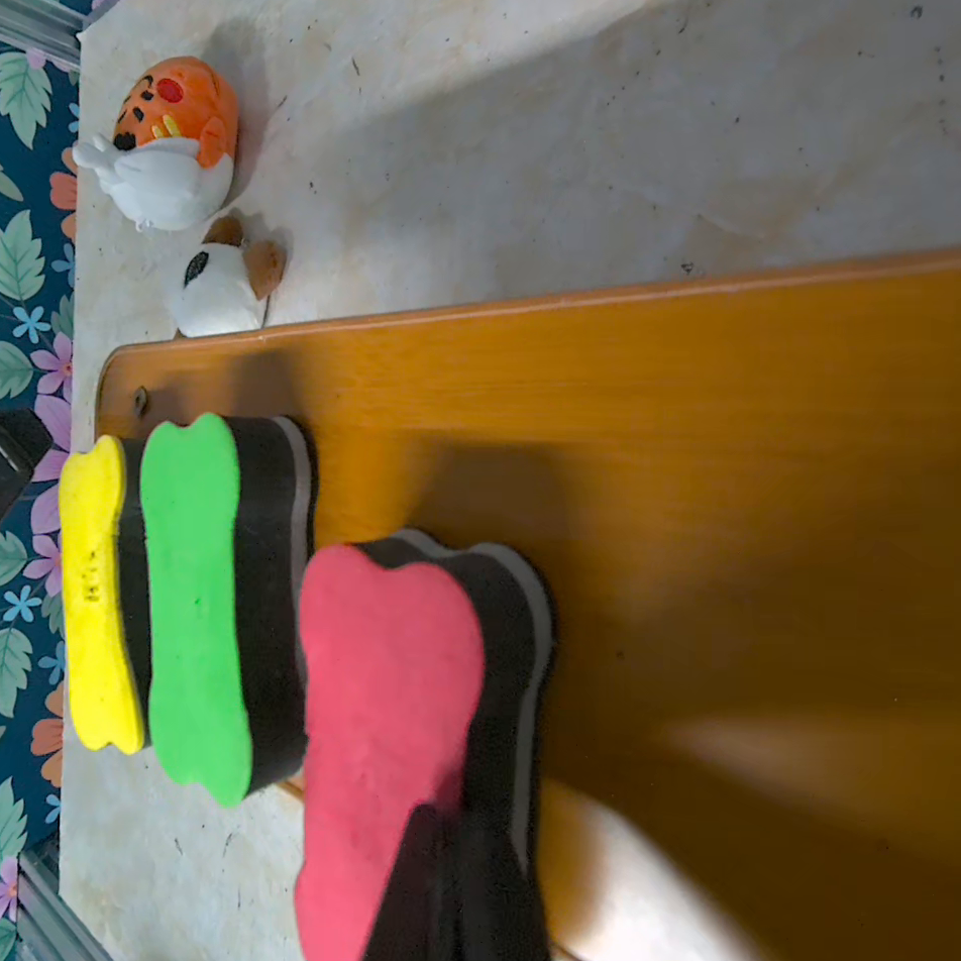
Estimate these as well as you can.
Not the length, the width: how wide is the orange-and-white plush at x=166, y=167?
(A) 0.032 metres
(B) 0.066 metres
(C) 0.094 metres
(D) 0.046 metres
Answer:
C
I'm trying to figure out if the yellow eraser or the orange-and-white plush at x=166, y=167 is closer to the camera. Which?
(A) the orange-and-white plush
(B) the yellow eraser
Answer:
B
